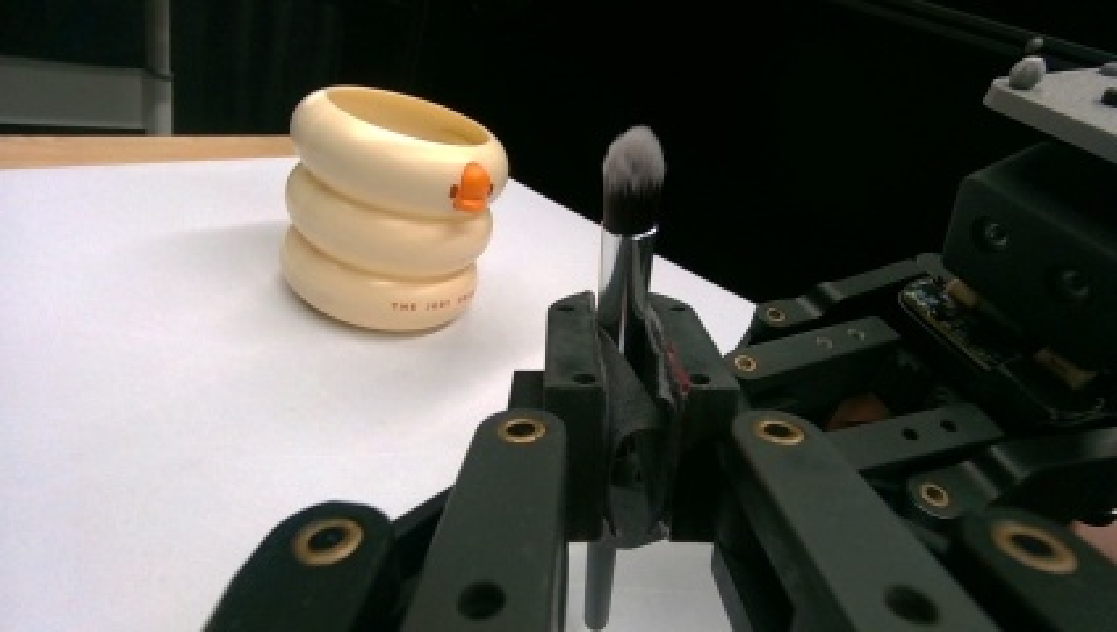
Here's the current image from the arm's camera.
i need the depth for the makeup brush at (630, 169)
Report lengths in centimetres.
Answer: 9 cm
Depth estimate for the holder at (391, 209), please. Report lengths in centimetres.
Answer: 25 cm
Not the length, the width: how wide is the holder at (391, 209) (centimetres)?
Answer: 10 cm
